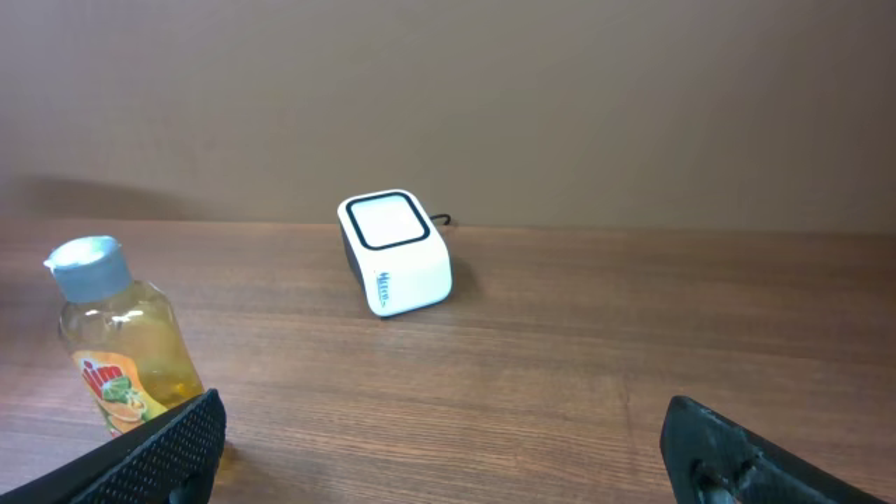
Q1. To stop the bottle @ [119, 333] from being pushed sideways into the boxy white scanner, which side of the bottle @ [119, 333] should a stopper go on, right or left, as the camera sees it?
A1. right

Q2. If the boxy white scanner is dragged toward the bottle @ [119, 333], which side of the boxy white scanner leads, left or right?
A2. left

